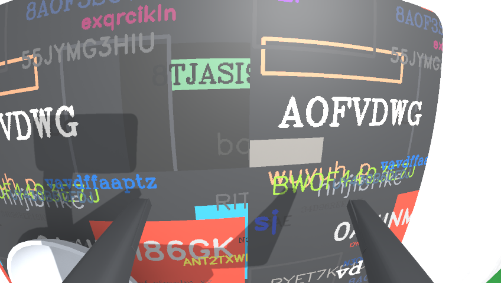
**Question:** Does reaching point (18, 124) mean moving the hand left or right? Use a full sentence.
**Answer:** Relative to the end effector, point (18, 124) falls on the left.

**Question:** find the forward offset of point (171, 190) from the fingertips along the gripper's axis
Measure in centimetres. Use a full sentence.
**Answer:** The approach-axis offset between the TCP and point (171, 190) is 2.3 centimetres.

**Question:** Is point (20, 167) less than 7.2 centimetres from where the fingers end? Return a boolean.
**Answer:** false

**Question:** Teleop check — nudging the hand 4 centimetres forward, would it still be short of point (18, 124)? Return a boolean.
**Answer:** false

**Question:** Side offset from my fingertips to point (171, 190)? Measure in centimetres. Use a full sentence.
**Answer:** Measured left/right from the fingertips, point (171, 190) sits 3.9 centimetres to the left.

